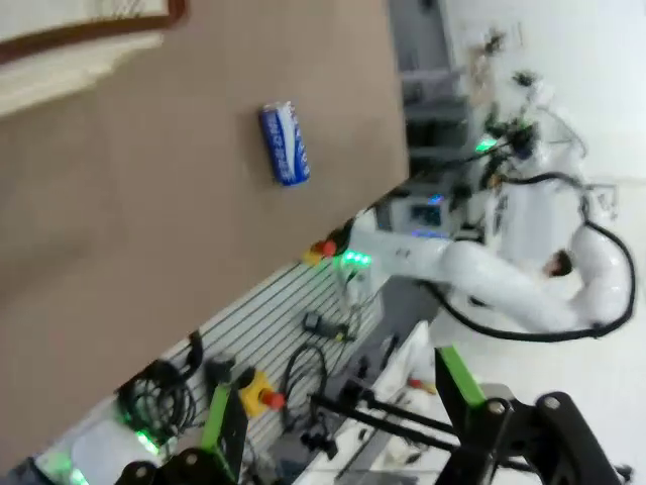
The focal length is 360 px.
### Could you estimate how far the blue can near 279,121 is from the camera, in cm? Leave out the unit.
52.5

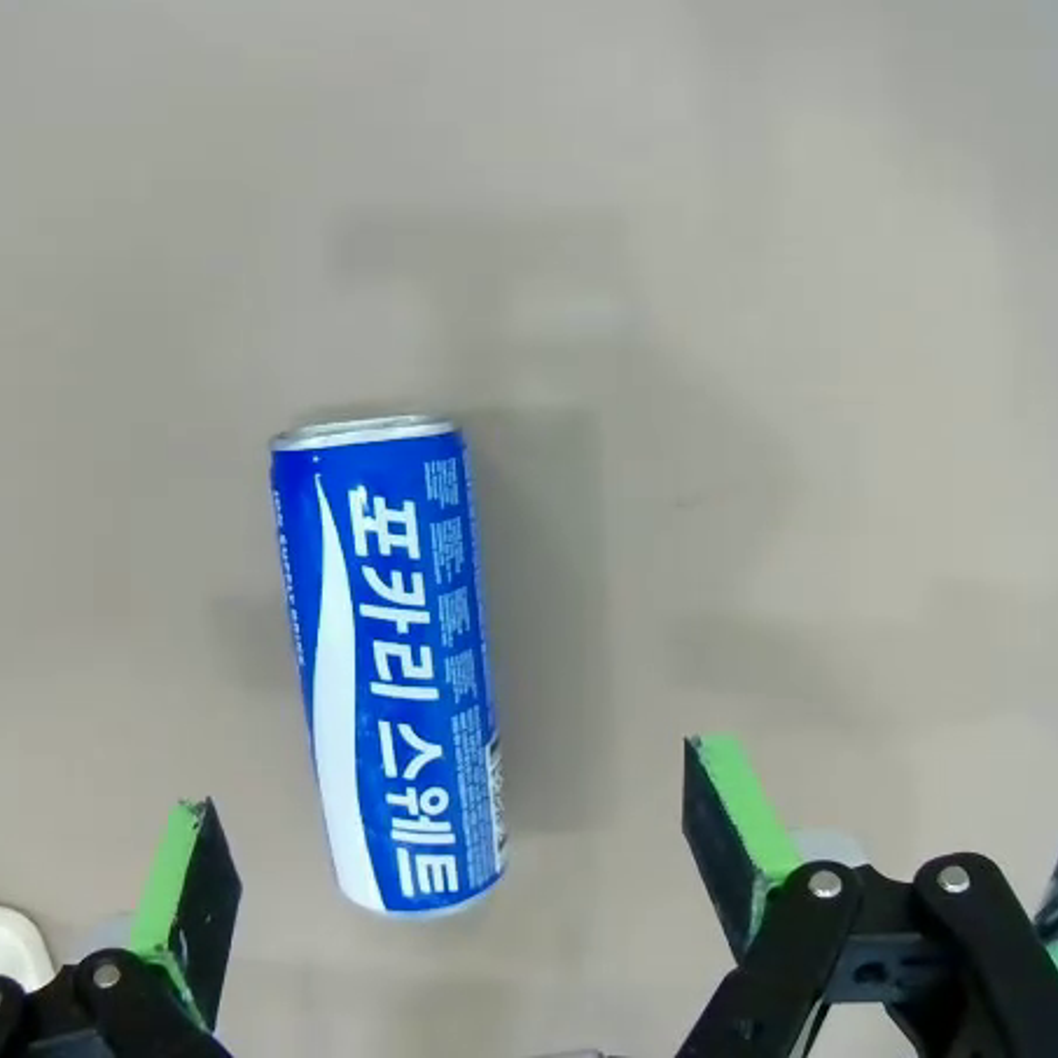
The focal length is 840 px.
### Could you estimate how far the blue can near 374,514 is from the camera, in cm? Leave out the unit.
19.4

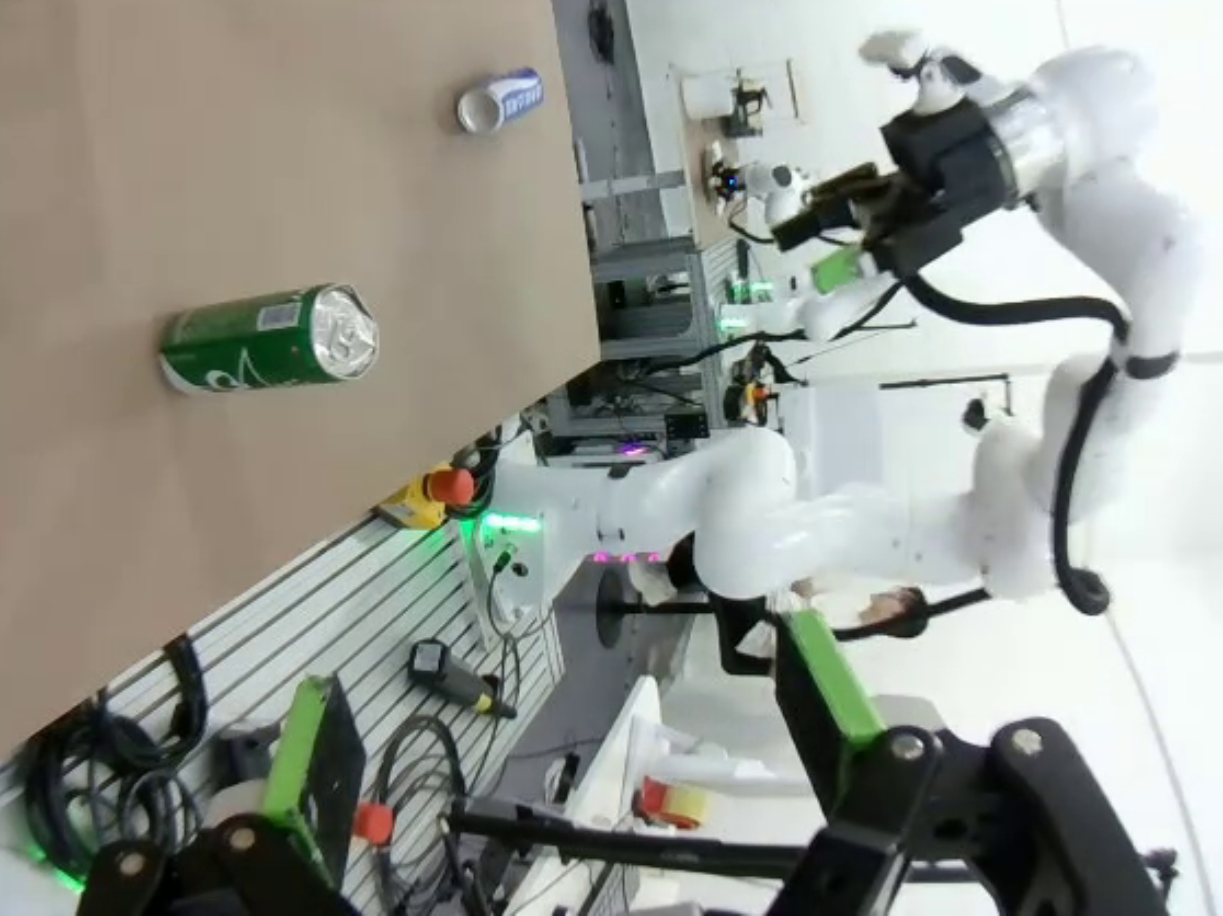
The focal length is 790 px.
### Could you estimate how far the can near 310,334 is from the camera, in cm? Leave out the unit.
37.8

